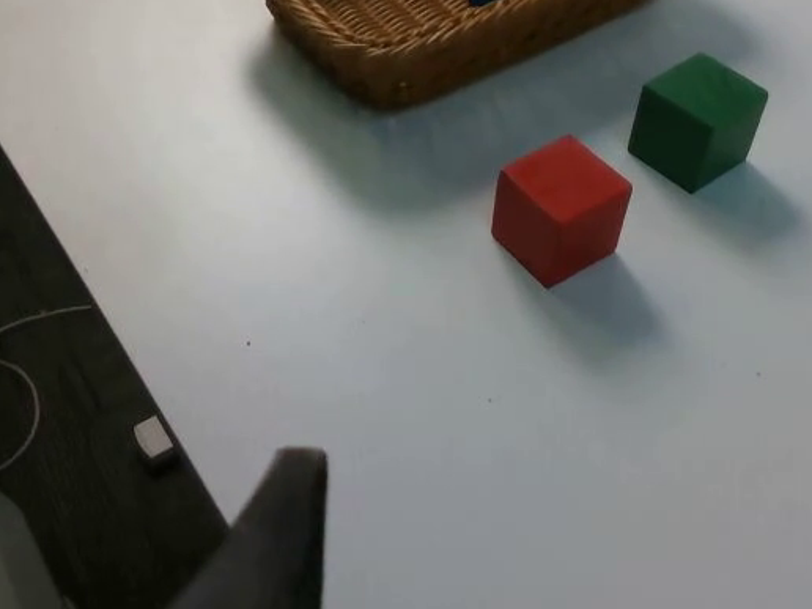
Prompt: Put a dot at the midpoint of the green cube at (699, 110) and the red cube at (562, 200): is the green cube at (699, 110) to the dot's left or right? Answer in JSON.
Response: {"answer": "right"}

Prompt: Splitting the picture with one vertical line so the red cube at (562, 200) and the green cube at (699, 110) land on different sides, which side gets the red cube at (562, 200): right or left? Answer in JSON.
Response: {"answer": "left"}

